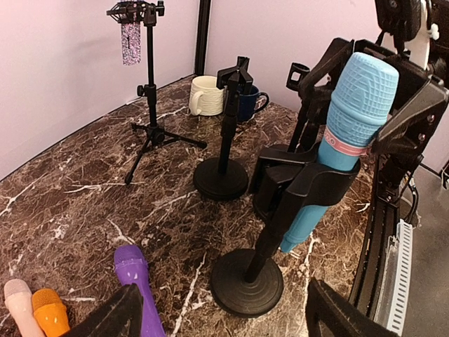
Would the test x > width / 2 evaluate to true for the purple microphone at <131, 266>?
no
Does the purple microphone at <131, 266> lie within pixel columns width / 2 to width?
no
